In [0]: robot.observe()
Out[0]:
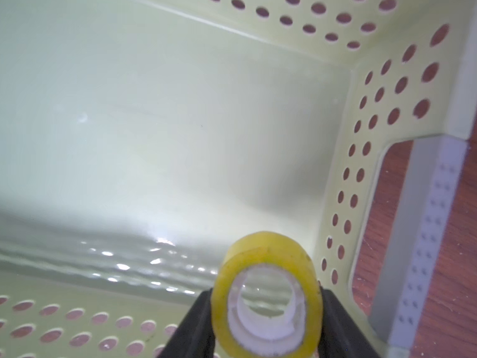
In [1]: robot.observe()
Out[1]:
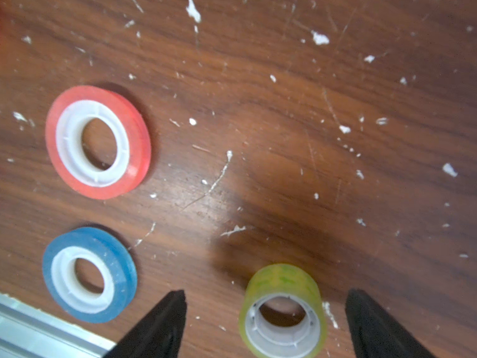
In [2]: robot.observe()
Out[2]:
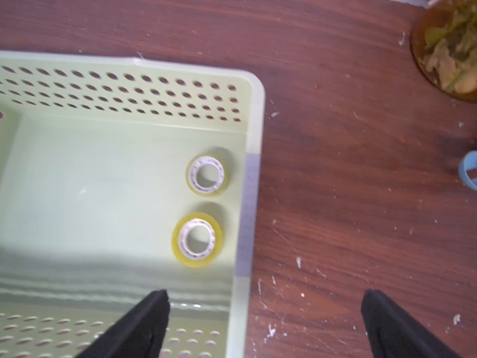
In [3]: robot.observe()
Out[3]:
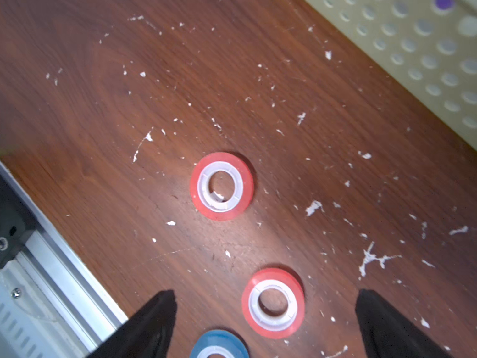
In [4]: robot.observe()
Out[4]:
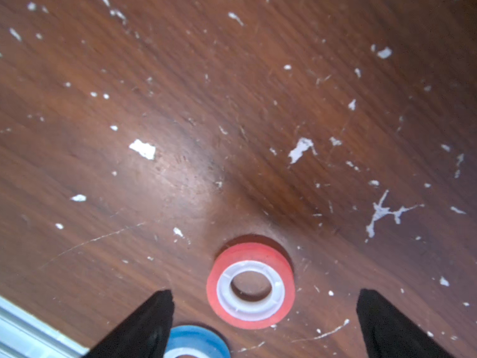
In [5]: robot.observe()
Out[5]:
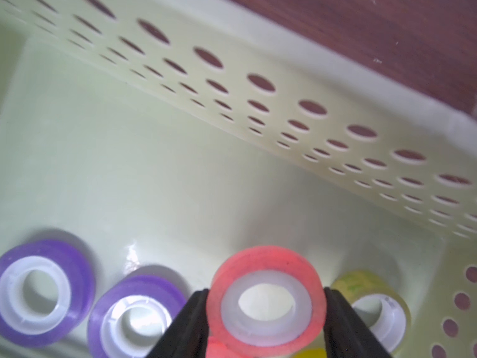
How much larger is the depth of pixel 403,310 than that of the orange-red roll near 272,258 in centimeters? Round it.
3 cm.
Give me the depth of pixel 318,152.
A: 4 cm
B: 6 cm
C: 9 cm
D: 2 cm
C
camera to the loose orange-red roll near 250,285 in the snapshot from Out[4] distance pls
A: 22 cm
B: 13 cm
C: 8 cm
B
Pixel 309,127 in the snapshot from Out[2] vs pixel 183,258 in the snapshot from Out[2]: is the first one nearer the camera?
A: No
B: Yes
A
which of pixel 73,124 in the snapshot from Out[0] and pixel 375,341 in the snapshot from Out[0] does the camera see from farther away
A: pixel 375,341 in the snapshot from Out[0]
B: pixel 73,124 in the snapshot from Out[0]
B
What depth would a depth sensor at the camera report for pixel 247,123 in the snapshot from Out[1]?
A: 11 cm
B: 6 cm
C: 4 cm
A
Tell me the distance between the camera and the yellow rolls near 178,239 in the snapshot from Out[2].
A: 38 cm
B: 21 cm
B
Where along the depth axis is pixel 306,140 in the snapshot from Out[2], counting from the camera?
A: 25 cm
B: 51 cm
A
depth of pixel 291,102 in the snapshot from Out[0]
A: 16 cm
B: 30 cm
A
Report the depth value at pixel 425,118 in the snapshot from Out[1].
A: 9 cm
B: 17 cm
A
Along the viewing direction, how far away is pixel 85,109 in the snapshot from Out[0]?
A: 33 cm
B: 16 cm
B
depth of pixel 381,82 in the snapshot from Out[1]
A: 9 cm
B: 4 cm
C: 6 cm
A
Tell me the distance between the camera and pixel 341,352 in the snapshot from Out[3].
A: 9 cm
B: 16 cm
B
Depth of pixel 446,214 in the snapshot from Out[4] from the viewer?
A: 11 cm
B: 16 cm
A
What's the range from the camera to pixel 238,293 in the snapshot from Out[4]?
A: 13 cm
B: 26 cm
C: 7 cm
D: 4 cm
A
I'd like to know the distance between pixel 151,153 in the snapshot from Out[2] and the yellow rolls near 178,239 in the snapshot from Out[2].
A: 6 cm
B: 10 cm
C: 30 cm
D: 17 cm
B
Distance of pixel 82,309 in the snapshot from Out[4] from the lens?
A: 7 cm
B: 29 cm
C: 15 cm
C
